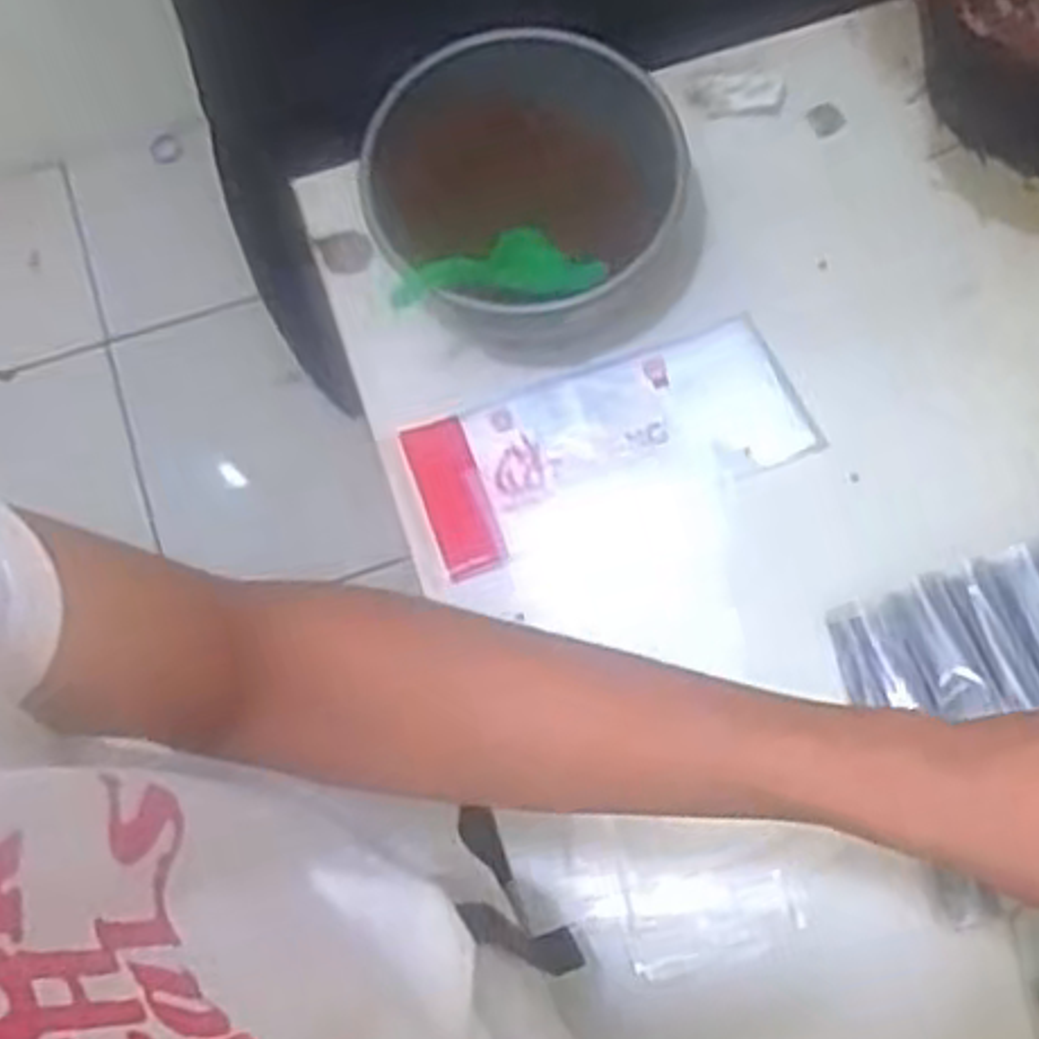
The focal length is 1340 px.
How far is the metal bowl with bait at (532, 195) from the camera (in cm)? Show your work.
Endpoints: (359, 195), (702, 195)
Physical span ~ 22.1 cm
Apparent span = 702 - 359 = 343 px
Depth = focal length * physical span / apparent span = 1340 * 22.1 / 343 = 86.3 cm
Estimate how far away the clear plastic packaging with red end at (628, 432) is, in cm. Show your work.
Endpoints: (419, 513), (787, 376)
Physical span ~ 25.3 cm
Apparent span = sqrt((787 - 419)**2 + (513 - 376)**2) = 393 px
Depth = focal length * physical span / apparent span = 1340 * 25.3 / 393 = 86.3 cm
